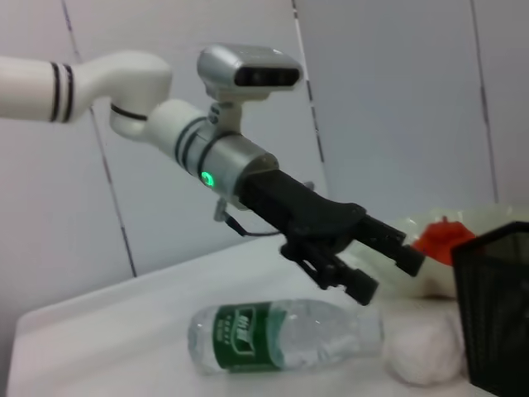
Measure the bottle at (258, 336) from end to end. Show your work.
True size ≈ 17.5 cm
Edge pixels: (187, 341), (380, 329)
Apparent size = sqrt((380 - 187)^2 + (341 - 329)^2) = 193 px
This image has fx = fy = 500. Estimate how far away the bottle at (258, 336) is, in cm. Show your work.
Depth = focal length * true size / apparent size = 500 * 17.5 / 193 = 45.3 cm
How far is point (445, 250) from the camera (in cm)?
53.6
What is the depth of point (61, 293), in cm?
85.8
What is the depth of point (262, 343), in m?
0.435
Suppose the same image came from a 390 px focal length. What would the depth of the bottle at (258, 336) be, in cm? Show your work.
Depth = focal length * true size / apparent size = 390 * 17.5 / 193 = 35.4 cm
